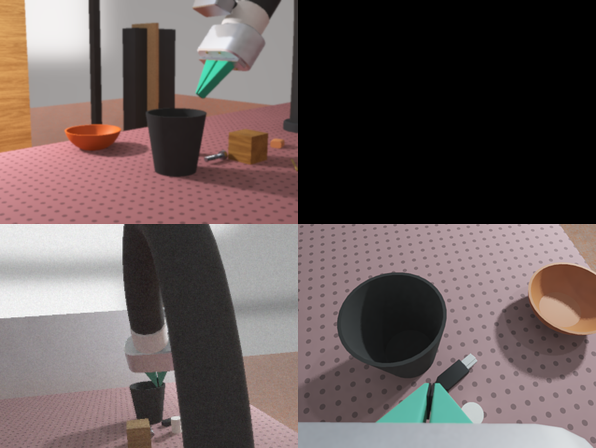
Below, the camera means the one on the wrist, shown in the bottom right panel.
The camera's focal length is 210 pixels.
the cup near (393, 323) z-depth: 0.244 m
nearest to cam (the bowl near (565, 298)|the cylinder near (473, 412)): The cylinder
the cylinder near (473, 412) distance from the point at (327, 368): 0.174 m
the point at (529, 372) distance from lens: 0.243 m
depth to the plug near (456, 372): 0.232 m
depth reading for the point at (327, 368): 0.245 m
